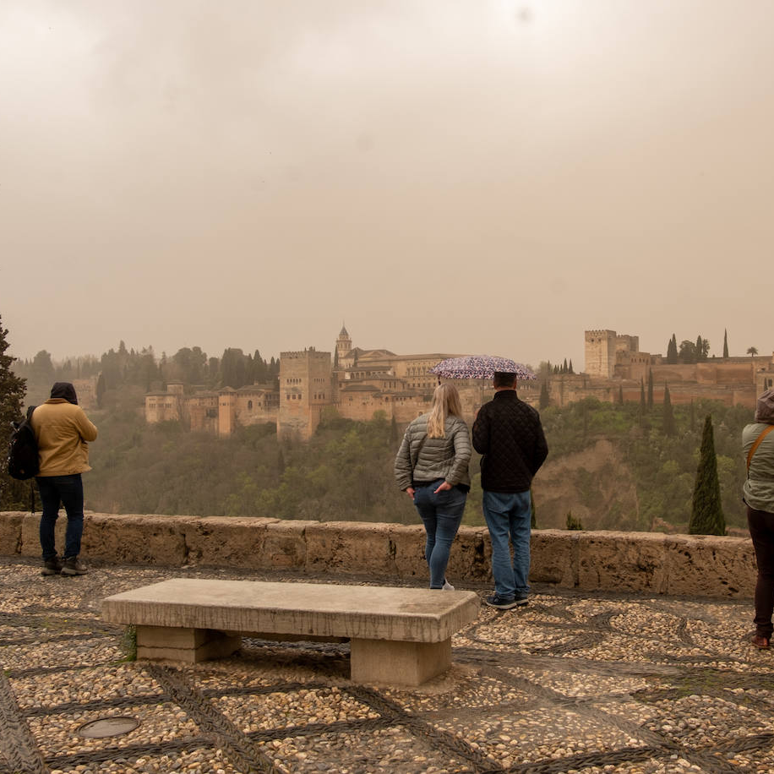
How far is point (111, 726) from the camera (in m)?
3.24
